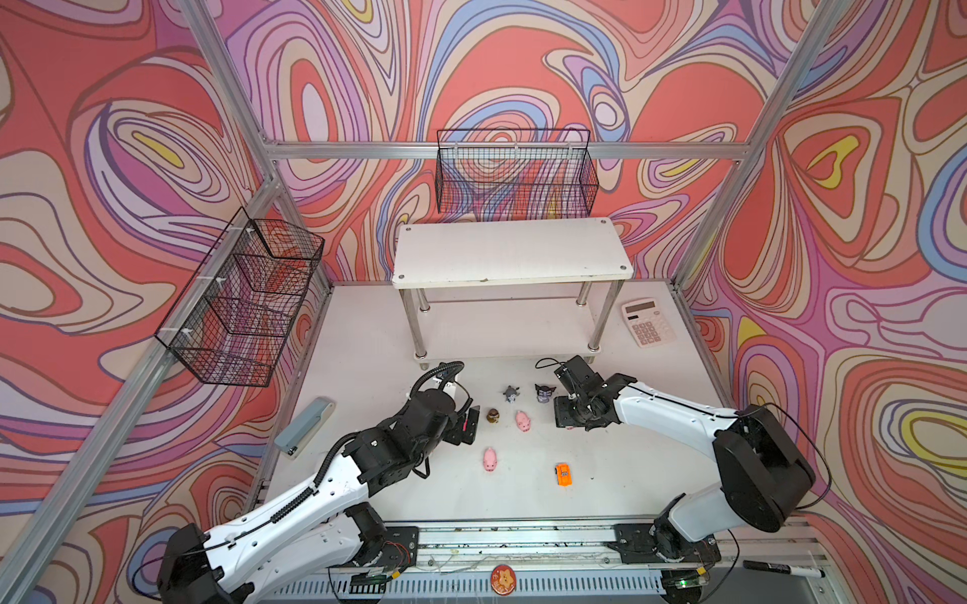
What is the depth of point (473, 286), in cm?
75.7
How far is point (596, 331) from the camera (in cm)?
93.7
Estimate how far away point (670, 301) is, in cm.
119.1
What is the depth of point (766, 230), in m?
0.876
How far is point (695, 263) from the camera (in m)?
1.188
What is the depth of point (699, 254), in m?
1.154
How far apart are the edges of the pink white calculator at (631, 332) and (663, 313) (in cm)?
12.6
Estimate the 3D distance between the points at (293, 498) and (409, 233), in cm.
58.3
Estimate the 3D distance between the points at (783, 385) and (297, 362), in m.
1.253
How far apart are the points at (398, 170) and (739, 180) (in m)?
0.894
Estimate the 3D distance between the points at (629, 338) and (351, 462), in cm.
84.7
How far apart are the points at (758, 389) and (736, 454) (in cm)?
60.2
